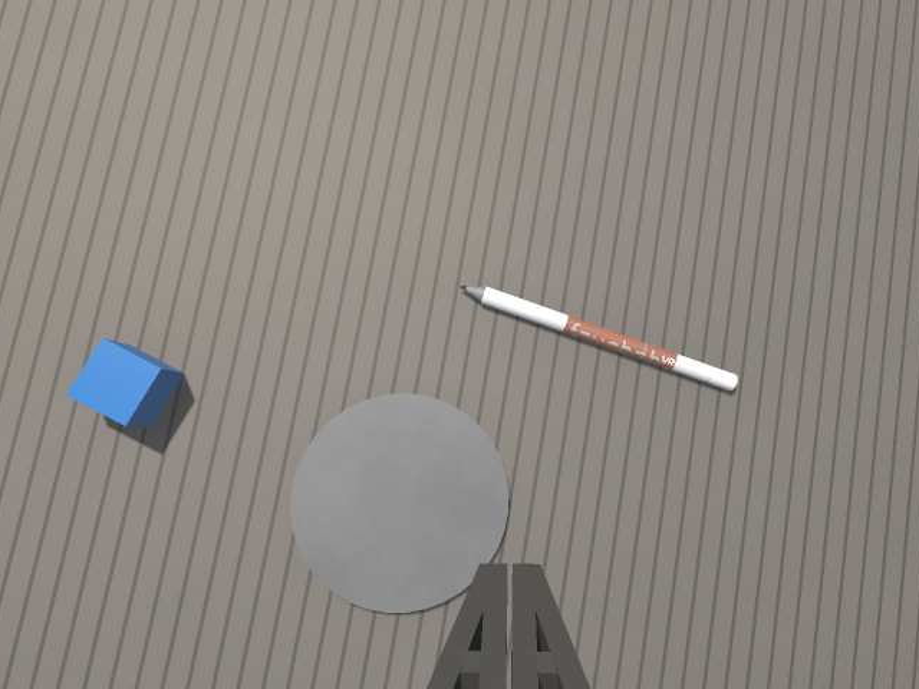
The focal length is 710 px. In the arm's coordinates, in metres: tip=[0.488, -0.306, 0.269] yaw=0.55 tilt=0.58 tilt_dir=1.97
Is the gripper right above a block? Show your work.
Block: pixel (125, 383)
Spot straight below the gripper: (465, 483)
Gap right in the image ≈ -0.126 m
Gap up in the image ≈ 0.038 m
Image right, in the arm's axes = (cos(yaw), sin(yaw)) = (cos(0.55), sin(0.55)) = (0.853, 0.523)
Image up, in the arm's axes = (-sin(yaw), cos(yaw)) = (-0.523, 0.853)
Move = gap right × image right + gap up × image up = -0.126 × (0.853, 0.523) + 0.038 × (-0.523, 0.853) = (-0.127, -0.033) m
Target = tip + move = (0.488, -0.306) + (-0.127, -0.033) = (0.361, -0.339) m
Distance to move = √((-0.127)² + (-0.033)²) = 0.131 m
Lined up (within 0.02 m)? 0.131 ≥ 0.02, so no
